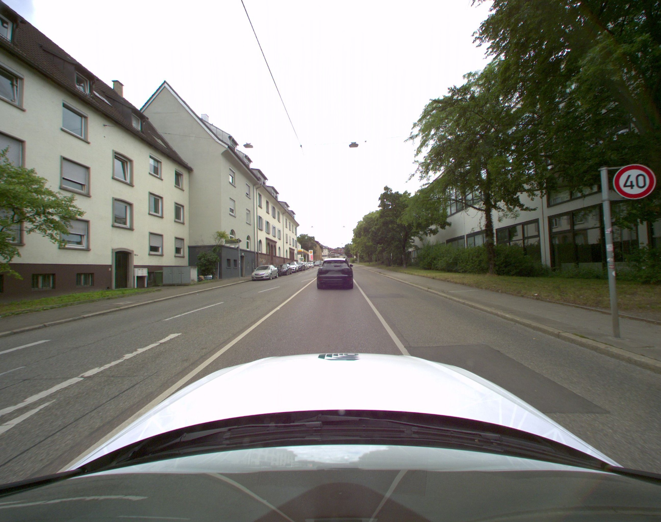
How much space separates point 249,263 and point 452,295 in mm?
24137

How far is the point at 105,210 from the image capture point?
1444 centimetres

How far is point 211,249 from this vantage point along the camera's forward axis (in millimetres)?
21365

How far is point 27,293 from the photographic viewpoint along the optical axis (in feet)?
35.4

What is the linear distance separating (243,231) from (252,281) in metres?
8.71

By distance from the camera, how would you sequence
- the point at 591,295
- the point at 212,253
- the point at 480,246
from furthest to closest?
the point at 212,253 → the point at 480,246 → the point at 591,295

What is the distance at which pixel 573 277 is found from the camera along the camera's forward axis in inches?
478

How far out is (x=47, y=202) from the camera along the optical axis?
892 centimetres

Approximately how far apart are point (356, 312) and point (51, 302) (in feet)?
39.8

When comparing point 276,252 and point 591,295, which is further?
point 276,252

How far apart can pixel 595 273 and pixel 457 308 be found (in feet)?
29.2

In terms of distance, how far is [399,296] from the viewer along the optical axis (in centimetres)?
1002

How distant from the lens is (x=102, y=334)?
5.94 m

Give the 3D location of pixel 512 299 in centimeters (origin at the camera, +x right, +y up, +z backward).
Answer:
(580, -128, -810)

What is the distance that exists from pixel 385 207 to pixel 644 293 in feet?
79.5

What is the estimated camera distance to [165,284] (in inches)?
693

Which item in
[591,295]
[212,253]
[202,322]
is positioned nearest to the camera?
[202,322]

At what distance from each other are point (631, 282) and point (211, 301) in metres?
15.4

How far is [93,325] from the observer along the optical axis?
6.87m

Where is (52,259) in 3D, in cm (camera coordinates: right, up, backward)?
(-1340, -2, -1173)

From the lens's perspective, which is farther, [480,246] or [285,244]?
[285,244]

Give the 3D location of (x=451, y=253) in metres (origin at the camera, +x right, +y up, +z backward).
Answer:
(9.99, 0.51, -21.21)

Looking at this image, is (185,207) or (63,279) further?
(185,207)
